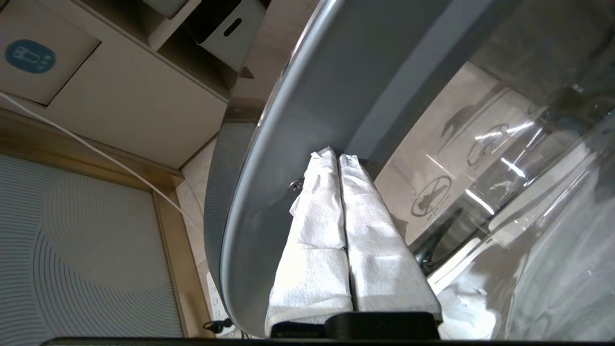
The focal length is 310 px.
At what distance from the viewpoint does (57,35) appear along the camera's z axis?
0.84 meters

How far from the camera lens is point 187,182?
1.44 metres

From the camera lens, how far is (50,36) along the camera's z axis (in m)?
0.84

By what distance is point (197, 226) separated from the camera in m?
1.32

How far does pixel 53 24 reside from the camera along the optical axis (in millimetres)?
823

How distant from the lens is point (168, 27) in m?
0.91
